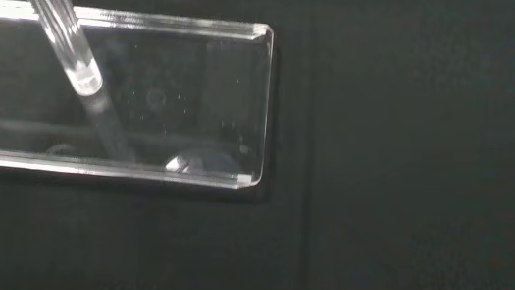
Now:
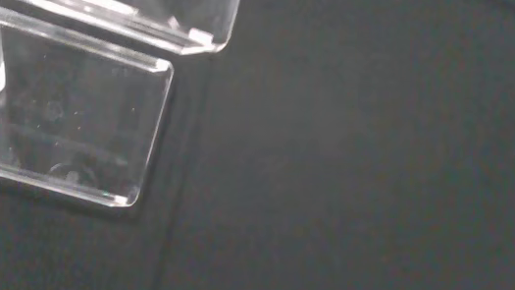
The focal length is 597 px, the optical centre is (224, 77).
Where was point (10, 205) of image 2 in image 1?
[132, 204]
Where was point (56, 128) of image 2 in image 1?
[162, 116]
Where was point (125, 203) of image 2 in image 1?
[250, 181]
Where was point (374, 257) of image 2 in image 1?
out of view
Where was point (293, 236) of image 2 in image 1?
[451, 187]
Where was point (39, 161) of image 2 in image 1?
[153, 153]
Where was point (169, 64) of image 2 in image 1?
[266, 26]
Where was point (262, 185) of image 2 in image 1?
[400, 136]
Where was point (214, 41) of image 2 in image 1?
out of view
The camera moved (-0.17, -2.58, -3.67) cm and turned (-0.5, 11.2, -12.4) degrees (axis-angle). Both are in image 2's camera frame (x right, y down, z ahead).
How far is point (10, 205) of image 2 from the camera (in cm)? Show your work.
In image 1: (132, 204)
Lens distortion: small
With the camera's turn undone = (132, 204) rotated by (0.5, -11.2, 12.4) degrees = (-18, 169)
Parallax in y = 169 - 205 = -36 px
Pixels from centre = 169 - 77 = 92 px
Depth = (focal length * move down - pixels from centre * move ahead) / parallax = (597 * (-2.58) - 92 * (-3.67)) / (-36) = (-1540.26 - (-337.64)) / (-36) = -1202.62 / (-36) = 33.4 cm
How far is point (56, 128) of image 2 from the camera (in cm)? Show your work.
In image 1: (162, 116)
Lens distortion: small
With the camera's turn undone = (162, 116) rotated by (0.5, -11.2, 12.4) degrees = (34, 85)
Parallax in y = 85 - 128 = -43 px
Pixels from centre = 85 - 77 = 8 px
Depth = (focal length * move down - pixels from centre * move ahead) / parallax = (597 * (-2.58) - 8 * (-3.67)) / (-43) = (-1540.26 - (-29.36)) / (-43) = -1510.9 / (-43) = 35.1 cm
